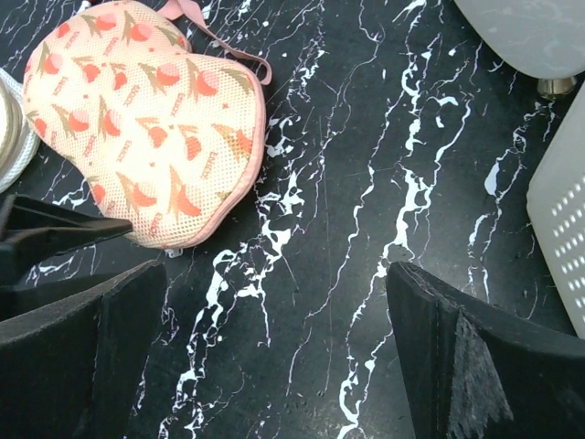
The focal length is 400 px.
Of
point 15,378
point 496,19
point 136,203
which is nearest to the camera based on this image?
point 15,378

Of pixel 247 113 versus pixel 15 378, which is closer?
pixel 15 378

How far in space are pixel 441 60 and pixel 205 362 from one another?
323mm

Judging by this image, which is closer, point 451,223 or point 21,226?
point 21,226

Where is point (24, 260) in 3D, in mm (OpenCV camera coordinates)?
(-148, 22, 217)

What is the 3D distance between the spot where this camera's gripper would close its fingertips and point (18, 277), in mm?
152

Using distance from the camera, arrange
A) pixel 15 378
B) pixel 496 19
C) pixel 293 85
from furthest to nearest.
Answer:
pixel 293 85
pixel 496 19
pixel 15 378

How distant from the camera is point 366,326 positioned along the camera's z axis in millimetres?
294

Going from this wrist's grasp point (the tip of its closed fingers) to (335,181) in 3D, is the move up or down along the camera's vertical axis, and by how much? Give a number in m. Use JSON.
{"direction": "up", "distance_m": 0.051}

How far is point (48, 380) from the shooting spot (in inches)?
3.00

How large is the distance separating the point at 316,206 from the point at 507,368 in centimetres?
26.8

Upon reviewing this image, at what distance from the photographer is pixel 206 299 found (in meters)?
0.338

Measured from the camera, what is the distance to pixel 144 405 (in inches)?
12.85

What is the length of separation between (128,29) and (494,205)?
1.236 ft

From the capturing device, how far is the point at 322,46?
38.0 cm

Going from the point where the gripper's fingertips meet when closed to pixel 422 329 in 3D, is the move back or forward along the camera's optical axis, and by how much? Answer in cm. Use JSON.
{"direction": "back", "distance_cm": 3.9}

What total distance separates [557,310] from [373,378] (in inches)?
5.21

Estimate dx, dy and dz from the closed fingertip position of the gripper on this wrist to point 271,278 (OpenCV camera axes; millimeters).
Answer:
(-10, 30, 177)

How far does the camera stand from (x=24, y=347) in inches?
2.77

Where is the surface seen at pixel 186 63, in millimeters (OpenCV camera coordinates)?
(-93, -137, 350)

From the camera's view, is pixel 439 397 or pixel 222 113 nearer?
pixel 439 397

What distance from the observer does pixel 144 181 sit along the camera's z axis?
0.336m

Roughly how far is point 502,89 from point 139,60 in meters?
0.322

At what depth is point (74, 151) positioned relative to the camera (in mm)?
380

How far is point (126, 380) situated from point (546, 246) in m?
0.256

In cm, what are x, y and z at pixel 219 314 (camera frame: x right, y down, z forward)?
(-6.1, 7.9, 33.1)

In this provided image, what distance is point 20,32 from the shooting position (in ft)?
1.731
